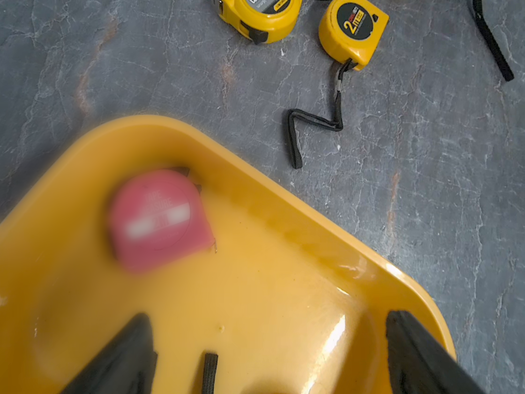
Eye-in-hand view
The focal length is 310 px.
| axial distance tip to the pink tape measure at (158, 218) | 10.1 centimeters |
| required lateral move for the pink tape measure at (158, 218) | left |
